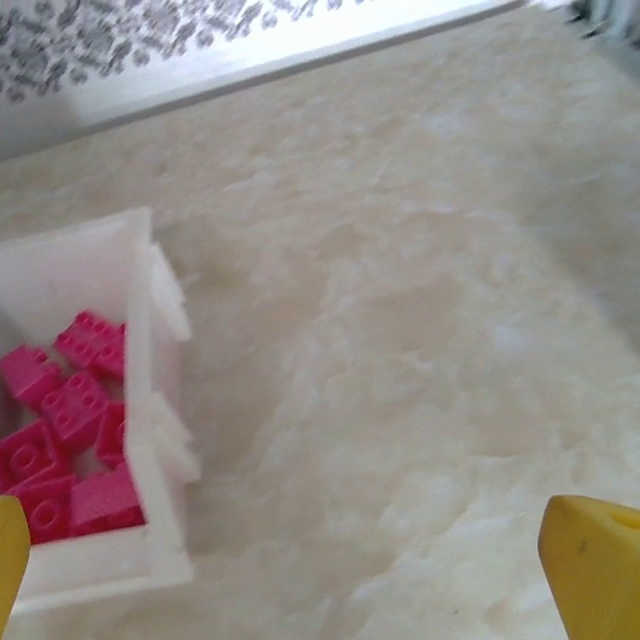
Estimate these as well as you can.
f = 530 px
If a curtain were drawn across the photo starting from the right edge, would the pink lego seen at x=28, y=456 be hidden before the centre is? no
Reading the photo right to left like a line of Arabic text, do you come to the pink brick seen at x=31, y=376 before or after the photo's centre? after
